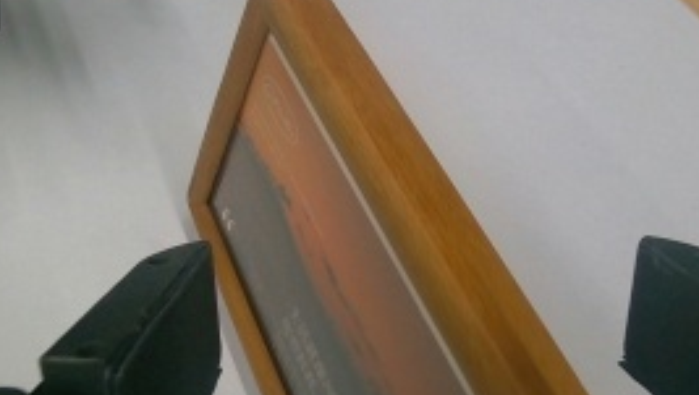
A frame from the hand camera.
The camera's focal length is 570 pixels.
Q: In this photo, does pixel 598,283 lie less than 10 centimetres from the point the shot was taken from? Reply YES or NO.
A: NO
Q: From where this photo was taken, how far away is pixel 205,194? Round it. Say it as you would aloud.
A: Twenty-five centimetres
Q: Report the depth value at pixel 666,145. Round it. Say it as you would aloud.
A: Twenty-nine centimetres
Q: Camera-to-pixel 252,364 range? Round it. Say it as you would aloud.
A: Twenty-two centimetres
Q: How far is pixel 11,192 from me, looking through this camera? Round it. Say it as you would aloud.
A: Twenty-eight centimetres
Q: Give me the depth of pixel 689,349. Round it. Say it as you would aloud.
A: Eight centimetres
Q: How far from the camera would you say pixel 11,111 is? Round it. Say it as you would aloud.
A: Thirty centimetres
